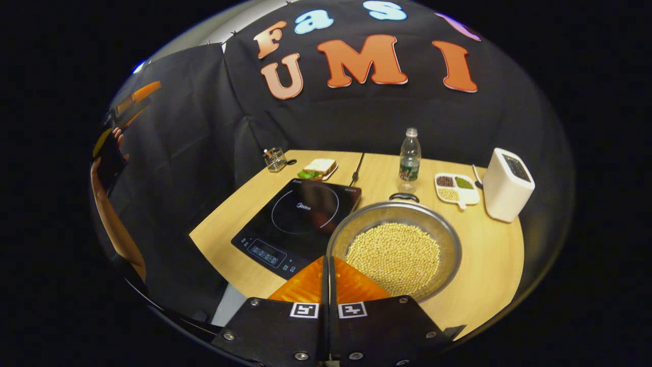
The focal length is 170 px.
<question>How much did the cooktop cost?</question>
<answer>Can't tell from the photo.</answer>
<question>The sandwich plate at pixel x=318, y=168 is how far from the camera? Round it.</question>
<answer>23 inches</answer>
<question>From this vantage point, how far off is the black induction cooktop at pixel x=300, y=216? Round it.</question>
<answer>16 inches</answer>
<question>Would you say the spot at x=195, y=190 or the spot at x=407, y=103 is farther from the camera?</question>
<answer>the spot at x=195, y=190</answer>
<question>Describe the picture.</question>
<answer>A fisheye view from above a gripper shows a wooden table with a black cooktop, a metal pan of pale yellow beans, a clear bottle and other items, in front of a black curtain with colorful letters.</answer>
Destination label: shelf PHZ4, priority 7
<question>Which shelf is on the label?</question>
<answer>The label says shelf PHZ4.</answer>
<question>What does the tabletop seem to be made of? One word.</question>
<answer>Wood</answer>
